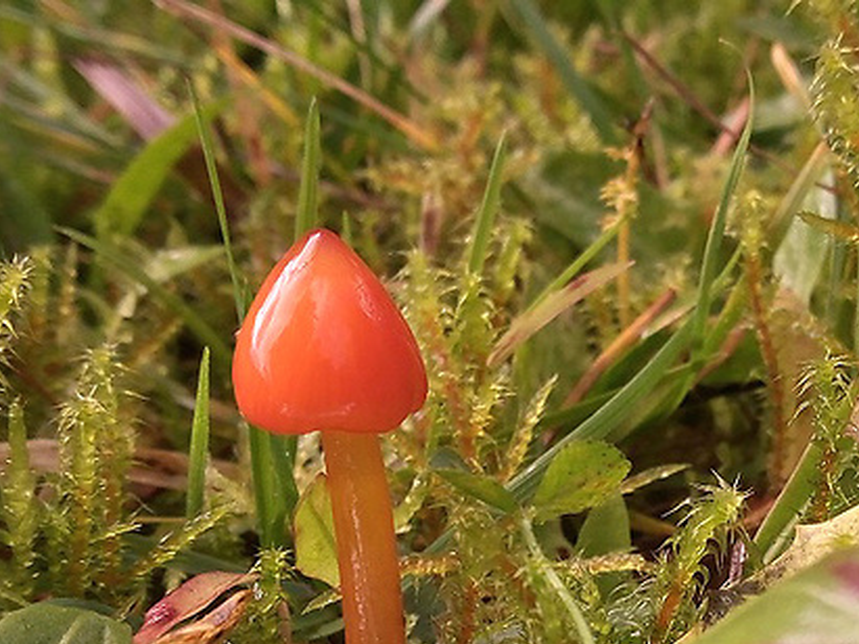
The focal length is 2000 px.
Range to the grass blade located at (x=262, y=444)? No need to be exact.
19 cm
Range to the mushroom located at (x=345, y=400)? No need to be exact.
15 cm
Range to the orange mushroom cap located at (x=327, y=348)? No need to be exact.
15 cm
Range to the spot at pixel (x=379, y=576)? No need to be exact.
16 cm
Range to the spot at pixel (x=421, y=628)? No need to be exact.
19 cm
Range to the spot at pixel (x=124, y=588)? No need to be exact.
19 cm
